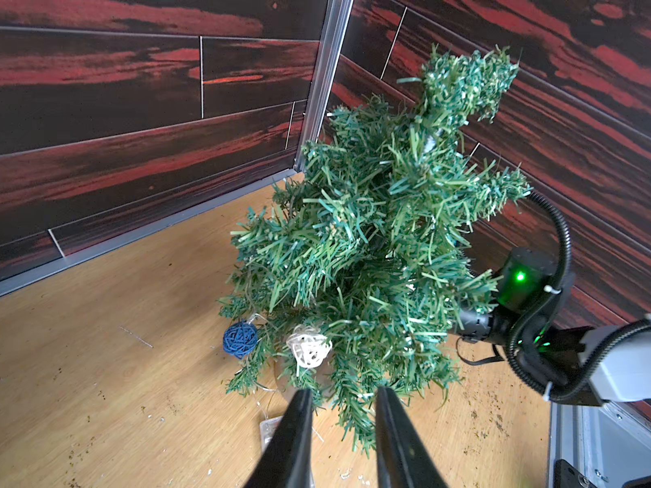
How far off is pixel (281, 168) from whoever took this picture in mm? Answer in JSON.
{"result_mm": 706}

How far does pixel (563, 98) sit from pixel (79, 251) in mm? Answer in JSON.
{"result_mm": 750}

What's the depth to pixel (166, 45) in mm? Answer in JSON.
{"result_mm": 356}

